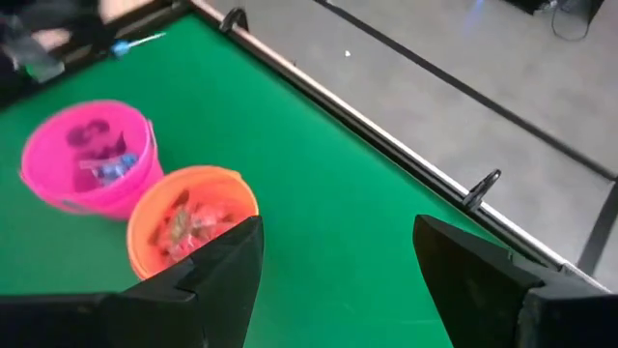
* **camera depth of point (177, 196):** 16 inches
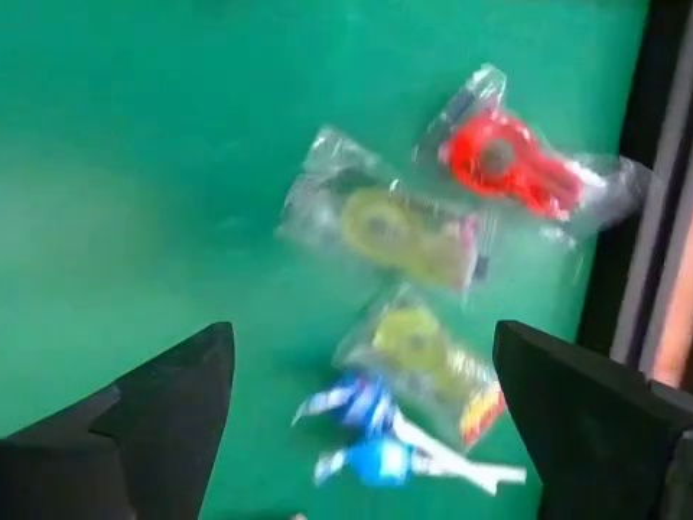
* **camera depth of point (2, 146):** 6 inches
